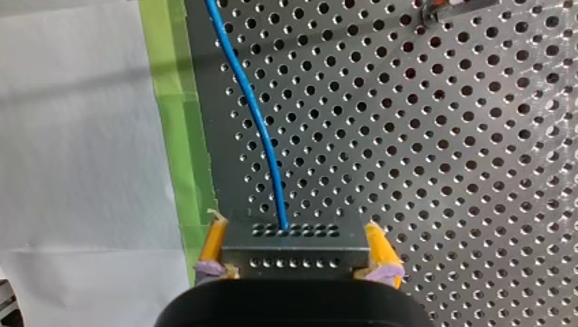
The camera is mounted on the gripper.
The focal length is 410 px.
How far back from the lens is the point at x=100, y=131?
around 15.9 inches
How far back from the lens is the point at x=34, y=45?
around 15.3 inches
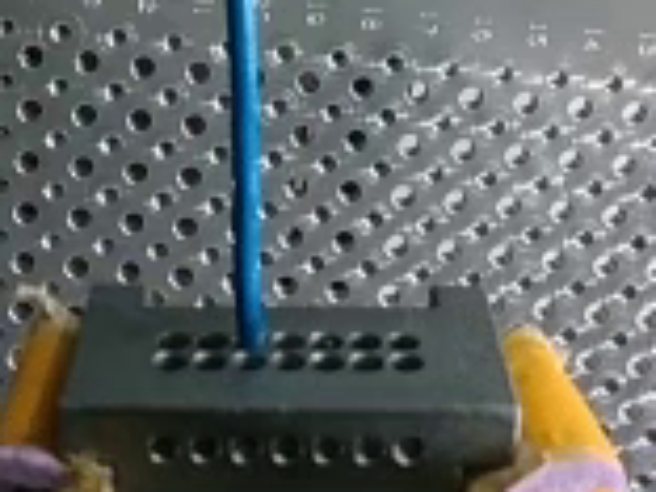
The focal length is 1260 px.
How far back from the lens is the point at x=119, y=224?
around 18.5 inches
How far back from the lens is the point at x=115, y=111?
around 17.9 inches
